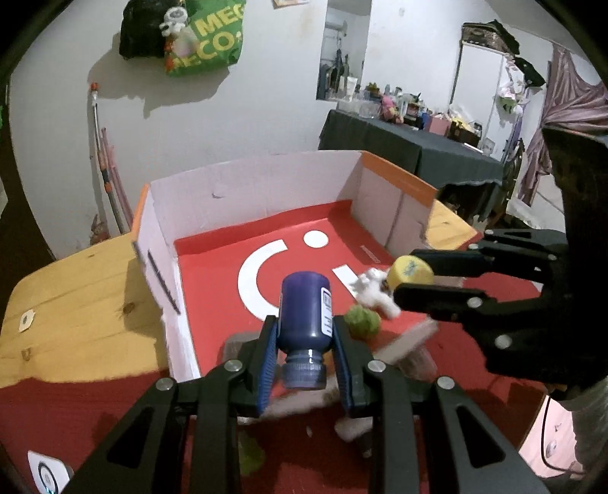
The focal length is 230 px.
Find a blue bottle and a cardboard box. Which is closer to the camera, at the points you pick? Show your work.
Blue bottle: at (304, 311), depth ≈ 10.5 cm
Cardboard box: at (218, 234), depth ≈ 27.2 cm
Comparison: 10.5 < 27.2
Answer: blue bottle
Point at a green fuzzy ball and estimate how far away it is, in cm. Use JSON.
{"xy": [364, 321], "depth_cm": 19.7}
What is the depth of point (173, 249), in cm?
25.1
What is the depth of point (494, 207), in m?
1.640
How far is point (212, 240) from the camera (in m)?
0.272
